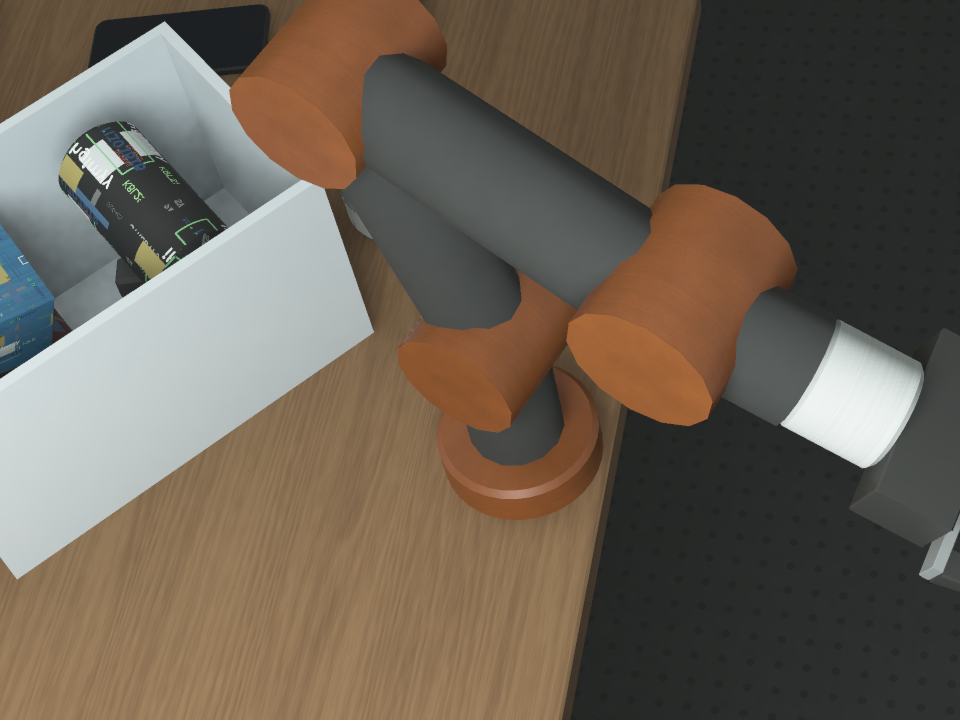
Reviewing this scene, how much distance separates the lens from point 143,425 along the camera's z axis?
1260 mm

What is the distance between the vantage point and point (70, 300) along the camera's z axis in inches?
55.52

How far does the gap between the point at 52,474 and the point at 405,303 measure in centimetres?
28.4

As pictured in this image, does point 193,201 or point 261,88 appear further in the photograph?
point 193,201

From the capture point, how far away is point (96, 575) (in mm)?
1272

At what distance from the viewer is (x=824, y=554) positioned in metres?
1.902

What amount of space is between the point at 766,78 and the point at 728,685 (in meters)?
0.797

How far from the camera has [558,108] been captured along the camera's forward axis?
144.8 cm

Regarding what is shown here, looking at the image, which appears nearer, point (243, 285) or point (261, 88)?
point (261, 88)

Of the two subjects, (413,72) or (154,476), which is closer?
(413,72)

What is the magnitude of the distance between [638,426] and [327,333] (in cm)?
76.1

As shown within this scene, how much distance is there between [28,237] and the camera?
135.9 cm

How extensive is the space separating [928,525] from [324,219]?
0.484m

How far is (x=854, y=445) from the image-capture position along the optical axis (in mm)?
932

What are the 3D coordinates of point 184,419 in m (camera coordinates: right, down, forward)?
(-0.200, 0.040, 1.283)

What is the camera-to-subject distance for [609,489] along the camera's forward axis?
1267 mm

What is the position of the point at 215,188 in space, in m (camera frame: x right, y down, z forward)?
(-0.202, -0.131, 1.446)

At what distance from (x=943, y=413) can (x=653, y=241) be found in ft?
0.550

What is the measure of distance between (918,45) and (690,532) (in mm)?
716

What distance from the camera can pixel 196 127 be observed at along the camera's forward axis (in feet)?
4.571

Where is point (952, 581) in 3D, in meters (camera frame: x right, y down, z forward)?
(0.230, 0.108, 0.923)
